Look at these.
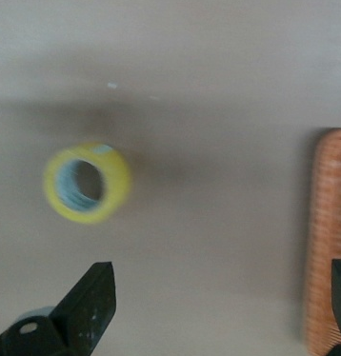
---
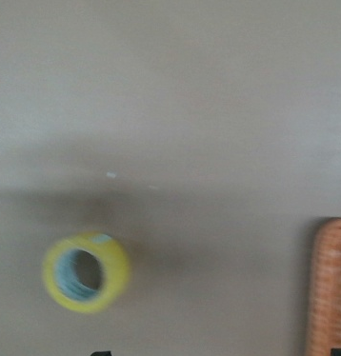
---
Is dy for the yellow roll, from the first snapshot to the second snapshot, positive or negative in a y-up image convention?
Negative.
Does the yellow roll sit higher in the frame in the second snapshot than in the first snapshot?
No.
